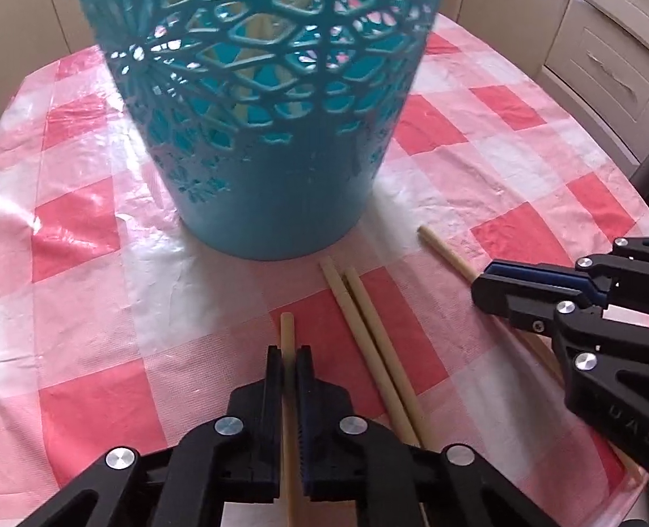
In this picture, how far from the camera is the spot at (x=367, y=57)?
1) 3.0 inches
2) 0.8 inches
3) 1.5 inches
1
Which is more close to camera, the spot at (x=132, y=274) or the spot at (x=249, y=135)?
1) the spot at (x=249, y=135)
2) the spot at (x=132, y=274)
1
The spot at (x=305, y=453) — depth?
1) 2.8 inches
2) 2.0 inches
3) 1.4 inches
4) 4.1 inches
1
which is deeper the spot at (x=353, y=354) or the spot at (x=489, y=106)
1) the spot at (x=353, y=354)
2) the spot at (x=489, y=106)
2
Distance from the spot at (x=353, y=354) to the spot at (x=379, y=329)?
0.6 inches
Distance from the spot at (x=132, y=274) to the spot at (x=367, y=57)?
1) 5.3 inches
2) 10.7 inches
1
Depth to the spot at (x=379, y=329), please.
1) 3.6 inches
2) 5.6 inches
2
